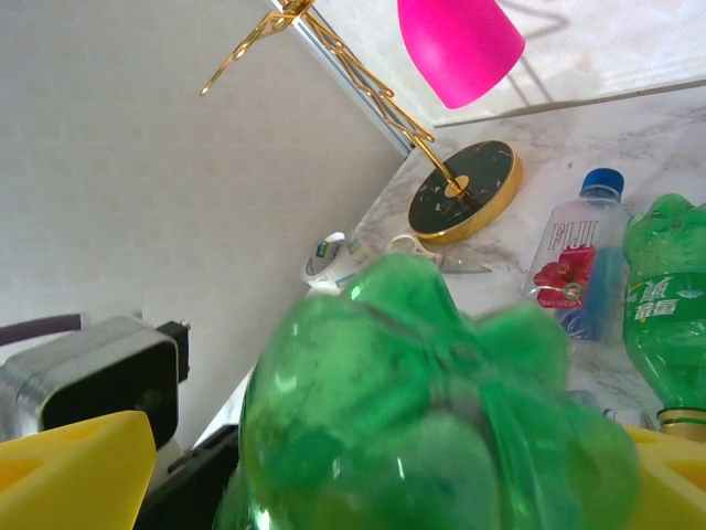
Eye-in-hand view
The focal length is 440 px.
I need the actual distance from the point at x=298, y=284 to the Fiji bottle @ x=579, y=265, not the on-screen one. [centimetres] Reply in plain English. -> Measured point to point, the point at x=298, y=284 and the Fiji bottle @ x=579, y=265 are 53.3 cm apart.
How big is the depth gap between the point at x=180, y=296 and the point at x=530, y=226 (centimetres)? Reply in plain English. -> Depth-wise, the point at x=180, y=296 exceeds the point at x=530, y=226 by 24.0 cm.
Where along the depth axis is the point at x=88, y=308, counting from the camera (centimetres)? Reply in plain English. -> Seen from the camera, the point at x=88, y=308 lies at a depth of 61.8 cm.
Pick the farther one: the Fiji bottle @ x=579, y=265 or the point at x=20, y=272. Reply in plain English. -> From the camera's viewpoint, the farther of the Fiji bottle @ x=579, y=265 and the point at x=20, y=272 is the point at x=20, y=272.
